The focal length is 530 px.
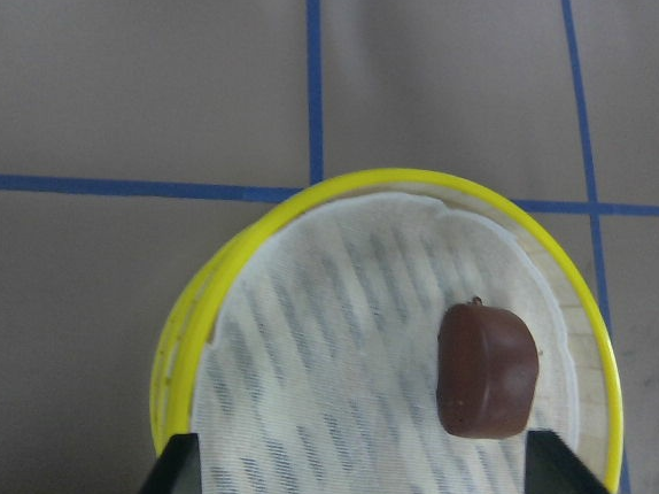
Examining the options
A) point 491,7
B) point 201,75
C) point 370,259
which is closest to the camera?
point 370,259

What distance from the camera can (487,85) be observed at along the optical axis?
1.382 feet

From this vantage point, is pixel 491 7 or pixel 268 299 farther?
pixel 491 7

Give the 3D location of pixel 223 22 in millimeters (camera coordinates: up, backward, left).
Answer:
(149, -353, 71)

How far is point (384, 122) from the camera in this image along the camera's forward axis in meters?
0.39

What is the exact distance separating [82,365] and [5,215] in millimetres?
95

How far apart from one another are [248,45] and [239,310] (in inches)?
8.03

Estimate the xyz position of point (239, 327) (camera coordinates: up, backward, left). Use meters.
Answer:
(-0.036, -0.237, 0.040)

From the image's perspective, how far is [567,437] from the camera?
0.28m

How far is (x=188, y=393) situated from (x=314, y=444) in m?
0.08

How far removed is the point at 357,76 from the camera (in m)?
0.38

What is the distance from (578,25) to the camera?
46.5cm

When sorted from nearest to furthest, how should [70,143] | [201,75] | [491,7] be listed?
1. [70,143]
2. [201,75]
3. [491,7]

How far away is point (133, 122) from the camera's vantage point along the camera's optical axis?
0.33 metres

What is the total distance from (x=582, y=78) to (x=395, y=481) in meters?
0.38

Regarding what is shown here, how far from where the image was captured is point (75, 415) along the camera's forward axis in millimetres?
291

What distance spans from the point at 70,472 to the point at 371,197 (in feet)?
0.73

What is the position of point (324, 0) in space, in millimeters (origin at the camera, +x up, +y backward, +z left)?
(177, -381, 4)

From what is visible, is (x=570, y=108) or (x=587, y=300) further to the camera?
(x=570, y=108)

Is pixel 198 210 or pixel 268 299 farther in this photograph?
pixel 198 210

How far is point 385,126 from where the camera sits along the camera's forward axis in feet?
1.26

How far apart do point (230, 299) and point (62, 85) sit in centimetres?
18.4

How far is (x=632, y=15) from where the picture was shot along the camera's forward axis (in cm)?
49.1
